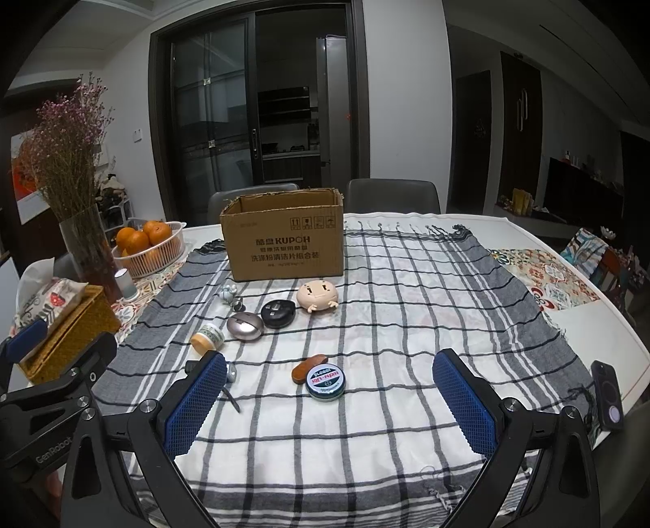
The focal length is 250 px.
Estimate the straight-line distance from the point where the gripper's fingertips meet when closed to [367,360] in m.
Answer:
0.219

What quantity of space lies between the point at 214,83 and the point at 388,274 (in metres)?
1.796

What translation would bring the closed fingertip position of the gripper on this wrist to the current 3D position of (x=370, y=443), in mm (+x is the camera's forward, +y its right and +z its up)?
(97, 44, -140)

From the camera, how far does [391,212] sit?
88.6 cm

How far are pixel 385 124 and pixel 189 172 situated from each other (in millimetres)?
1448

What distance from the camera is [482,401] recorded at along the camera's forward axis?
0.216ft

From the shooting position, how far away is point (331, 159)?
1703 mm

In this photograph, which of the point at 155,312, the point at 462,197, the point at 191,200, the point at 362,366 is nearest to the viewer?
the point at 362,366

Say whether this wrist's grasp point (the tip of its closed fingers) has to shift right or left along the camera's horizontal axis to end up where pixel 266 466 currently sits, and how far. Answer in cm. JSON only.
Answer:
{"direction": "left", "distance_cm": 6.6}

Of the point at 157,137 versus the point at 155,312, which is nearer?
the point at 155,312

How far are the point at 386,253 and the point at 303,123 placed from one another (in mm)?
3484

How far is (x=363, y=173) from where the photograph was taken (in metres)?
1.545

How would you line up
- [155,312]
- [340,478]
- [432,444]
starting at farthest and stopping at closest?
[155,312], [432,444], [340,478]

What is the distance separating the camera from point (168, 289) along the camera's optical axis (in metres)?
0.479

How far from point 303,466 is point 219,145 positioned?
73.93 inches

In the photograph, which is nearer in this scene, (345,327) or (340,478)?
(340,478)

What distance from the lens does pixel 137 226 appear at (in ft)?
4.948

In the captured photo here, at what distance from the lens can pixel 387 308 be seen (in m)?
0.420

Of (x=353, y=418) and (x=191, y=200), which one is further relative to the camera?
(x=191, y=200)

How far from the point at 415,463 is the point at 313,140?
153.29 inches

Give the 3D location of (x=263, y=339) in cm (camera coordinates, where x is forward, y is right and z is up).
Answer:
(36.9, -10.0, -9.1)

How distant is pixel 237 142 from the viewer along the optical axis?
1.485 m

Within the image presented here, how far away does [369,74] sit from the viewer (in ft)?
3.837

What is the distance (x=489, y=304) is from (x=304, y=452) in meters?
0.404

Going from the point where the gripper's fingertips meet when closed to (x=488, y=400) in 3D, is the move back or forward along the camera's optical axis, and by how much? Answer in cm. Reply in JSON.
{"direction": "back", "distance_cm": 6.4}

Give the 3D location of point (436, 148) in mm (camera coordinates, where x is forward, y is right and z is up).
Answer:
(1431, 734, 902)

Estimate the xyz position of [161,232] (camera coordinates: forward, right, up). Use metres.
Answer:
(0.551, -0.446, 0.127)
